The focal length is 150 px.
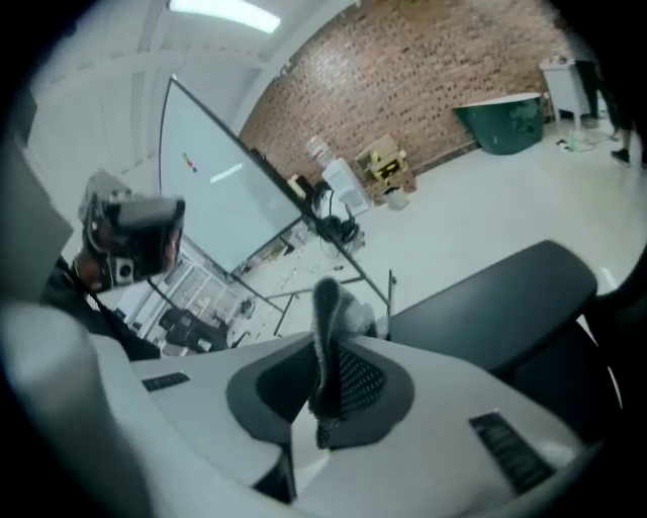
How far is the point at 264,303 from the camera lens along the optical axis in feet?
7.895

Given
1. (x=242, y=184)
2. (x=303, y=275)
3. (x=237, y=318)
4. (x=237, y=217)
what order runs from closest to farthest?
(x=242, y=184), (x=237, y=217), (x=303, y=275), (x=237, y=318)

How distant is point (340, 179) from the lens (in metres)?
2.062

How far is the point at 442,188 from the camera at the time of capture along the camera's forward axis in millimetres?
1387

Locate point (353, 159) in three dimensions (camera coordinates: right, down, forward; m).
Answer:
(0.444, -1.460, 2.063)

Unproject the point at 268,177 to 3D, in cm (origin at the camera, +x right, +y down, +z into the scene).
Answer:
(-21.6, -30.4, 53.4)

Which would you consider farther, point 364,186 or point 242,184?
point 364,186

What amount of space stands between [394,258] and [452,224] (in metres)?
0.588

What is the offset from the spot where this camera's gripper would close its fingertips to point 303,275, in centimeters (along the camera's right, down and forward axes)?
(-28.3, 23.4, 205.4)

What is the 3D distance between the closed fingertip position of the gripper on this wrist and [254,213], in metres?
0.714

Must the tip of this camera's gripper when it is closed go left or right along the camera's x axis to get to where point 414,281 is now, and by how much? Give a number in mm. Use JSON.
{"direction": "right", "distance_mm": 660}

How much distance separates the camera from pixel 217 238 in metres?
0.948

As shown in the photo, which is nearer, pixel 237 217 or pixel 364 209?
pixel 237 217

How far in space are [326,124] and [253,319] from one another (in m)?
3.206

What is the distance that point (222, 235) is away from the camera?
35.41 inches

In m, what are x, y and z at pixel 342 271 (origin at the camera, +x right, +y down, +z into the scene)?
(0.199, 0.174, 1.649)

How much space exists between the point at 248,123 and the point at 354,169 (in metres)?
2.151

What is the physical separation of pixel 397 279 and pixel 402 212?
3.054ft

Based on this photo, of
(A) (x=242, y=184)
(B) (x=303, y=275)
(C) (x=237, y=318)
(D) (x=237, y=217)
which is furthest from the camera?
(C) (x=237, y=318)

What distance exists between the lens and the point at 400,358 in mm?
62

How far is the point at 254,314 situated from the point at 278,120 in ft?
10.652

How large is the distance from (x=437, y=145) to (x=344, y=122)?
132.2 cm

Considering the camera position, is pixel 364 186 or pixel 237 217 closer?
pixel 237 217

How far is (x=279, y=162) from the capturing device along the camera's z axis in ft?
8.104

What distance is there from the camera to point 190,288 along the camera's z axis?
2552 millimetres

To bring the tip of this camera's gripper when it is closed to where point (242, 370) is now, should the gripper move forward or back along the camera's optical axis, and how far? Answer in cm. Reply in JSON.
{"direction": "back", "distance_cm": 5.4}

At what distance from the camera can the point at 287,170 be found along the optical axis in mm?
2530
